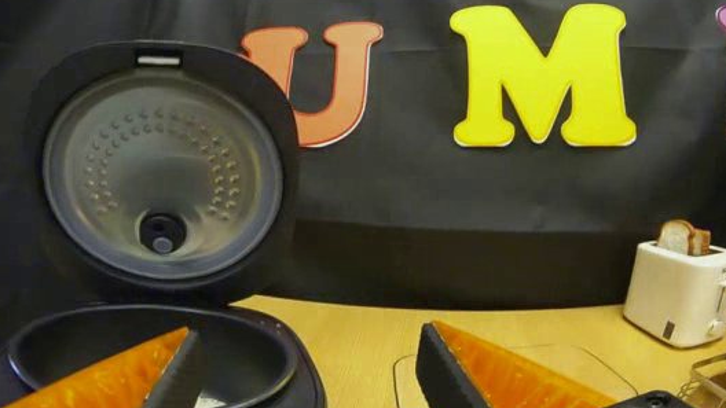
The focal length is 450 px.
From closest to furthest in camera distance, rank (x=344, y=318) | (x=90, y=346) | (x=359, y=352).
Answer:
(x=90, y=346)
(x=359, y=352)
(x=344, y=318)

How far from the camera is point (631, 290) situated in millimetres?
618

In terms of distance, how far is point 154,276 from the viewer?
33.7 cm

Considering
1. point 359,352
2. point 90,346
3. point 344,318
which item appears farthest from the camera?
point 344,318

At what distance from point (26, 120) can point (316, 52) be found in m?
0.64

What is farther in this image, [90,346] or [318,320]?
[318,320]

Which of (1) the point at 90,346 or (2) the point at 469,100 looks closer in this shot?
(1) the point at 90,346

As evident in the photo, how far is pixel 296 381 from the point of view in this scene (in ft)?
0.80

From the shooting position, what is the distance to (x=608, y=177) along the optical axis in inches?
25.18

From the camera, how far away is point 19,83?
0.66 metres

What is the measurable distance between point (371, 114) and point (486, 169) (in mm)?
231

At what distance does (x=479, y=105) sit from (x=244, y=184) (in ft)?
1.64

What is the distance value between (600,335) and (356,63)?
2.236ft

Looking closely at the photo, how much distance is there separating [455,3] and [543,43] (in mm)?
178

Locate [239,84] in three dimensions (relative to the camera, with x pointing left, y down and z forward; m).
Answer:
(0.082, -0.090, 0.272)

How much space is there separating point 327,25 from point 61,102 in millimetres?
650

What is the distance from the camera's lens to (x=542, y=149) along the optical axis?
672mm

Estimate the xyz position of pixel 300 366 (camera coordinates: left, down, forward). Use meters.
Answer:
(0.038, 0.122, 0.267)

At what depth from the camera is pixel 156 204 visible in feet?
1.04

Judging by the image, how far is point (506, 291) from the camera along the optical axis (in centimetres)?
73.8

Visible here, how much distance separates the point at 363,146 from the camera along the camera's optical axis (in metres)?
0.77

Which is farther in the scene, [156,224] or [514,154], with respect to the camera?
[514,154]

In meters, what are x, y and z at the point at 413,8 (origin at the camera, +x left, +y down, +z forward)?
(-0.101, -0.402, 0.725)
